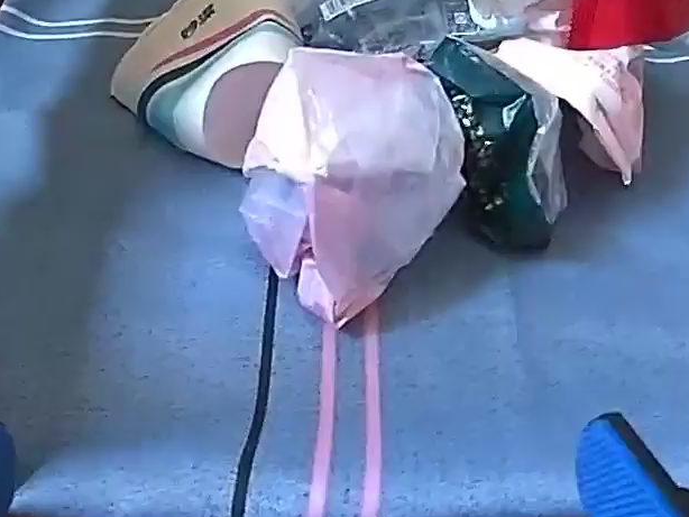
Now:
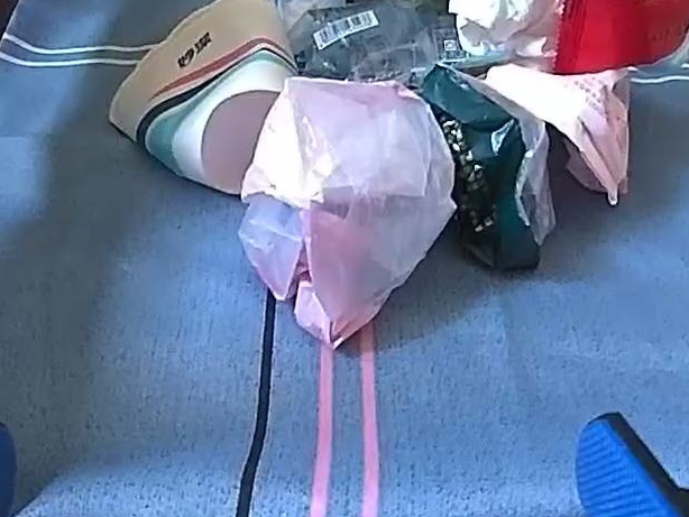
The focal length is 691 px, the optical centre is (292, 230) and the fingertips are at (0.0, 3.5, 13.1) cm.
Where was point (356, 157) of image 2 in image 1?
[362, 131]
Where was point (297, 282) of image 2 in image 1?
[300, 259]
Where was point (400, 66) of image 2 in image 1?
[408, 39]
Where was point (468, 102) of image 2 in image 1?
[479, 76]
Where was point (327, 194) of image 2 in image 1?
[331, 169]
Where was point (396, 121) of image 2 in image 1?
[404, 95]
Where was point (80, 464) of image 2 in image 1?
[70, 447]
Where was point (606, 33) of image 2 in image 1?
[621, 8]
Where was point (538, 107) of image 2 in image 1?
[550, 82]
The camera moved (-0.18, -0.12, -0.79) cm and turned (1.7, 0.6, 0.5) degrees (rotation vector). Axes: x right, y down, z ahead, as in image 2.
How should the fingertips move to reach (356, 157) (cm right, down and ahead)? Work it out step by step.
In image 1: (362, 131)
Lens distortion: small
Without the rotation = (362, 131) rotated by (-1.7, -0.6, -0.5) degrees = (354, 151)
Parallax in y = 151 − 157 = -6 px, too small to triangulate
Estimated depth ≈ 22.1 cm
Right of the camera = (x − centre x) × depth / focal length = (356 − 292) × 22.1 / 691 = 2.0 cm
Down from the camera = (y − centre y) × depth / focal length = (157 − 230) × 22.1 / 691 = -2.3 cm
From the fingertips = (right, down, depth) − fingertips = (2.0, -2.3, 22.1) − (0.0, 3.5, 13.1) = (2.0, -5.8, 9.0) cm
If I closed now, would that point be between the fingertips? no
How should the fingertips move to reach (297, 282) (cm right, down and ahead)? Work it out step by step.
In image 1: (300, 259)
Lens distortion: small
Without the rotation = (300, 259) rotated by (-1.7, -0.6, -0.5) degrees = (293, 280)
Parallax in x = 293 − 297 = -4 px, too small to triangulate
Estimated depth ≈ 23.5 cm
Right of the camera = (x − centre x) × depth / focal length = (297 − 292) × 23.5 / 691 = 0.2 cm
Down from the camera = (y − centre y) × depth / focal length = (282 − 230) × 23.5 / 691 = 1.8 cm
From the fingertips = (right, down, depth) − fingertips = (0.2, 1.8, 23.5) − (0.0, 3.5, 13.1) = (0.2, -1.7, 10.4) cm
If I closed now, would that point be between the fingertips? no
